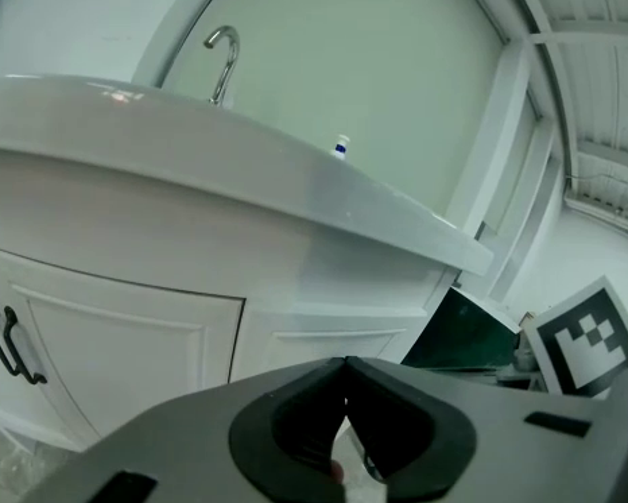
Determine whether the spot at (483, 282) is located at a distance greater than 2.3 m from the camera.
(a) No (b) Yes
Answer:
(a)
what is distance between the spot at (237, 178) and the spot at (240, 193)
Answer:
0.009 m
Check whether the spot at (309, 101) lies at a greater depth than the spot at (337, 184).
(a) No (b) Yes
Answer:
(b)
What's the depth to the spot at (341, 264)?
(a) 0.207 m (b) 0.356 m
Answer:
(a)
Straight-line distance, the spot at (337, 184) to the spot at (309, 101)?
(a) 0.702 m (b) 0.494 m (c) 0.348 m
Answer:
(a)
